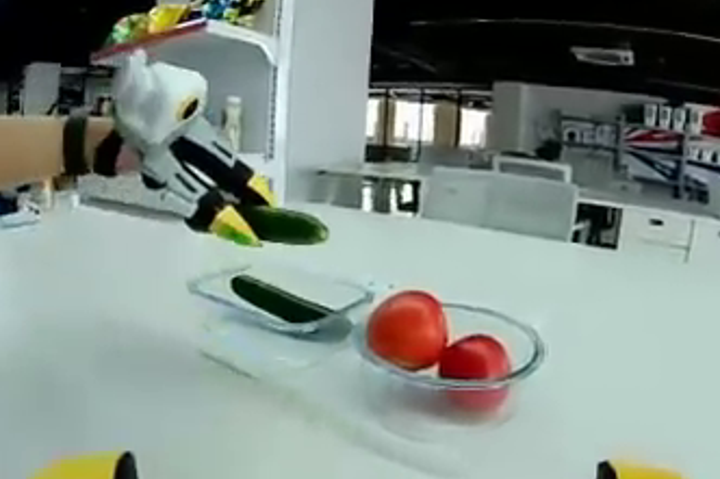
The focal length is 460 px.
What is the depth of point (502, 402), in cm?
39.7
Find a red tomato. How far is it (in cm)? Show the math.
Position in the image: (408, 330)
Edge pixels: (374, 310), (444, 345)
Span in pixels = √((444 - 374)² + (345 - 310)²) = 78 px
True span ≈ 6.7 cm
Depth = focal length × true span / span in pixels = 460 × 6.7 / 78 = 39.5 cm
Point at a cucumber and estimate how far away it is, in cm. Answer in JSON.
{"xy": [278, 302], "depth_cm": 52.9}
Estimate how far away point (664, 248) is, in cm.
199.9
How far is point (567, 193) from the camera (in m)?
1.140
